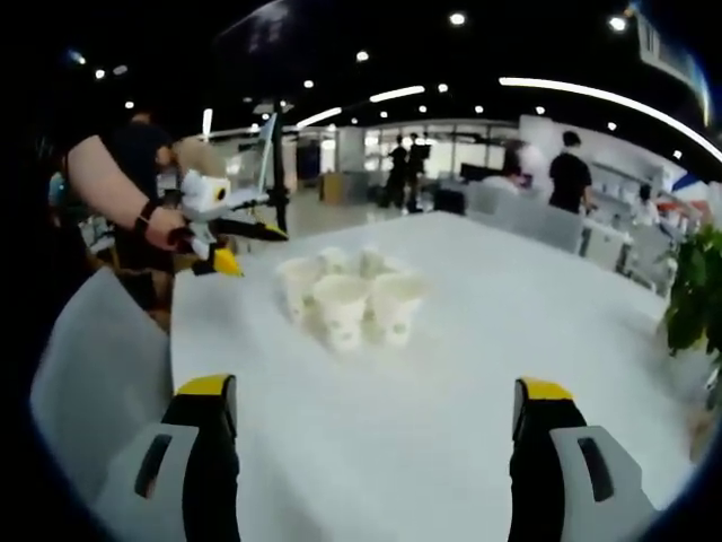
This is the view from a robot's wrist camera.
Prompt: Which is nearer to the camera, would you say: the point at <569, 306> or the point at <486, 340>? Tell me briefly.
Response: Looks like the point at <486, 340>.

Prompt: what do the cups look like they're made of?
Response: they look like they're made of paper.

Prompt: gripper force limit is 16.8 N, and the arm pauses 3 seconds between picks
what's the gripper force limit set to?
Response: the gripper force limit is 16.8 N.

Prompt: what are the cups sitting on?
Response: on the white table

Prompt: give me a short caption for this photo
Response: a gripper faces a cluster of cups in a busy open office.

